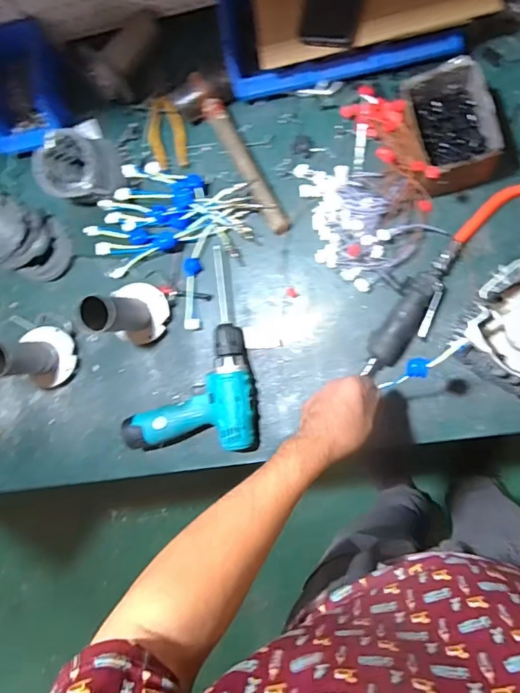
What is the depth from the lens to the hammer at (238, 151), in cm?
73.0
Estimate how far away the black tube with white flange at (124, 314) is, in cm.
71.3
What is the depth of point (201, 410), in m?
0.695
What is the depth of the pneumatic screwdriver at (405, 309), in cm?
67.6
